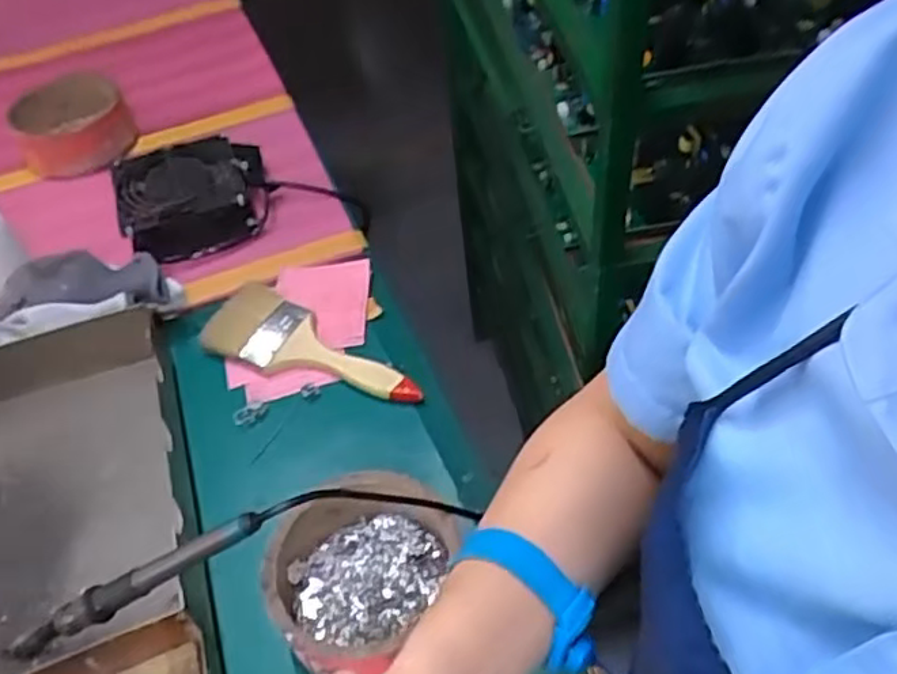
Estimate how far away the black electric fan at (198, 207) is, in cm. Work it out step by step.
Opposite edges: (112, 182), (265, 182)
Actual size parallel to the image plane ≈ 15.0 cm
Apparent size = 265 − 112 = 153 px
Focal length ≈ 800 px
Distance = focal length × actual size ÷ apparent size = 800 × 15.0 ÷ 153 = 78.4 cm
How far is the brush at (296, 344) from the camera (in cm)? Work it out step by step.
Opposite edges: (210, 317), (423, 399)
Actual size parallel to the image plane ≈ 19.0 cm
Apparent size = √((423 − 210)² + (399 − 317)²) = 228 px
Distance = focal length × actual size ÷ apparent size = 800 × 19.0 ÷ 228 = 66.7 cm
